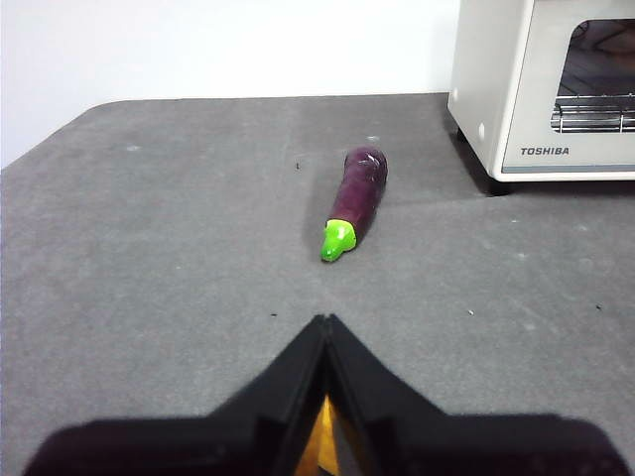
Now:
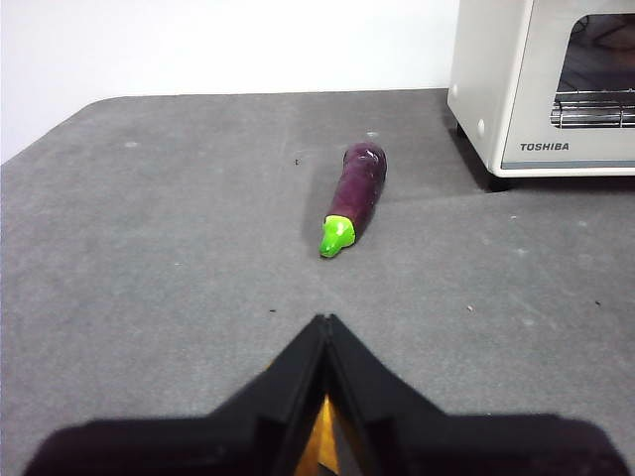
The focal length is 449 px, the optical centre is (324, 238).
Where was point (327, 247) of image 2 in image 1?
[329, 251]
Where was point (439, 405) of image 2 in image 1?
[439, 407]
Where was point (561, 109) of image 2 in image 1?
[561, 114]
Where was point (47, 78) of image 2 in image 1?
[49, 82]
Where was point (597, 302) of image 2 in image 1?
[598, 307]
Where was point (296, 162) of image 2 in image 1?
[297, 166]
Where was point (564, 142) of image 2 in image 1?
[564, 146]
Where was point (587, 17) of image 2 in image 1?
[587, 22]
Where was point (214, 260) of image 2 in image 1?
[216, 264]
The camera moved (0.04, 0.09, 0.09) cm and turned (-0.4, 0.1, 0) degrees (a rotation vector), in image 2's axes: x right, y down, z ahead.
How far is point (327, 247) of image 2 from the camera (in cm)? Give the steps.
In image 1: (329, 251)
Lens distortion: small
With the camera's turn undone = (329, 251) rotated by (0.4, -0.1, 0) degrees = (328, 248)
Parallax in x = 328 − 327 = 1 px, too small to triangulate
Depth by eye ≈ 34.9 cm
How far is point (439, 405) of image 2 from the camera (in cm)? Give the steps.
In image 1: (439, 407)
Lens distortion: small
With the camera's turn undone = (439, 407) rotated by (0.4, -0.1, 0) degrees = (438, 403)
Parallax in y = 403 − 405 = -2 px, too small to triangulate
Depth by eye ≈ 24.3 cm
